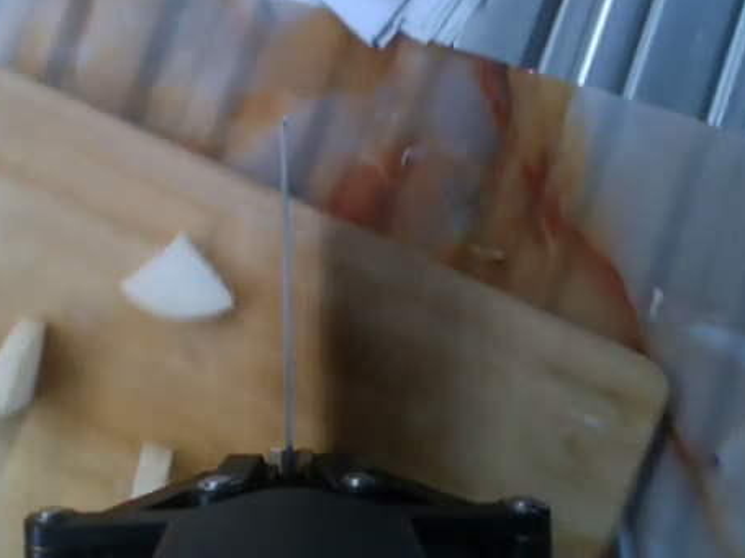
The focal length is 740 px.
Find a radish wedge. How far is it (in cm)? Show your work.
Location: (174, 287)
Edge pixels: (151, 260), (199, 318)
Size in pixels = sqrt((199 - 151)^2 + (318 - 260)^2) = 75 px
Real size ≈ 3.1 cm
Depth = focal length * real size / size in pixels = 740 * 3.1 / 75 = 30.6 cm
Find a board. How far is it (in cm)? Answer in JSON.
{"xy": [28, 197], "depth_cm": 30.9}
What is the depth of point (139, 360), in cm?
30.2
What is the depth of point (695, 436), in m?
0.313
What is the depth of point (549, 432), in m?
0.297
